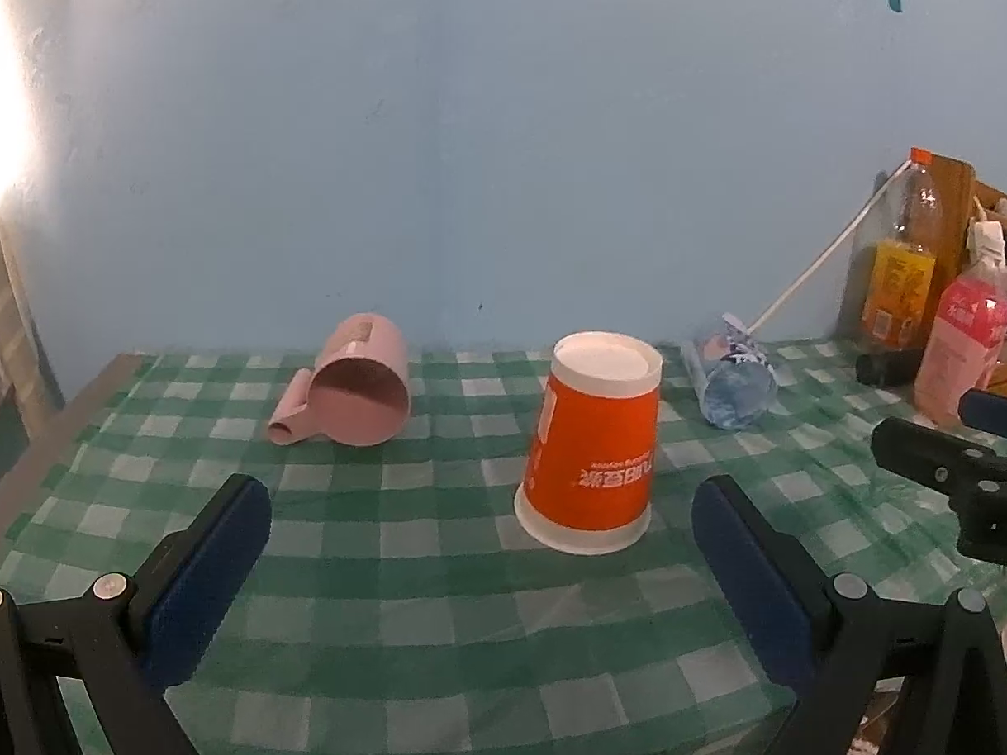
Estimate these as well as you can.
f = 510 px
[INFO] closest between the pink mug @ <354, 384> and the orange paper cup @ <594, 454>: orange paper cup
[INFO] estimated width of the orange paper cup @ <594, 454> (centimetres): 7
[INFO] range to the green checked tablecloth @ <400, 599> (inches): 9
